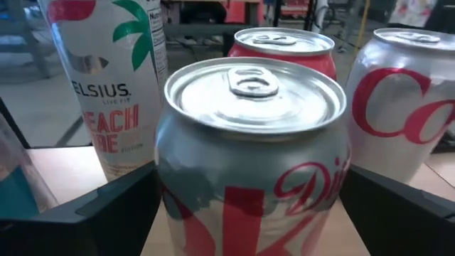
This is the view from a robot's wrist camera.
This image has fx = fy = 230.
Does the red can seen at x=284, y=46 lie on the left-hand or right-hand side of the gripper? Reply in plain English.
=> Relative to the gripper, the red can seen at x=284, y=46 is on the right.
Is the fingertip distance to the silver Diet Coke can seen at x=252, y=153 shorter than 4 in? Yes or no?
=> Yes
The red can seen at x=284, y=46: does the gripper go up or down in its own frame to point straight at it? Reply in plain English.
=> In the gripper's own frame, pointing straight at the red can seen at x=284, y=46 requires the gripper to move up.
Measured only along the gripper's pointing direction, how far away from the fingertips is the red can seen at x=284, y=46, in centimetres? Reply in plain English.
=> Moving straight along its axis, the tool tip reaches the level of the red can seen at x=284, y=46 after 2.6 cm.
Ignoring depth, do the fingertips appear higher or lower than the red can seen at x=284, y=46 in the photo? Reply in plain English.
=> In the photo, the fingertips appear lower than the red can seen at x=284, y=46.
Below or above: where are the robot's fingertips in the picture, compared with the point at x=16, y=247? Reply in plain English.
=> The robot's fingertips appear above the point at x=16, y=247 in the picture.
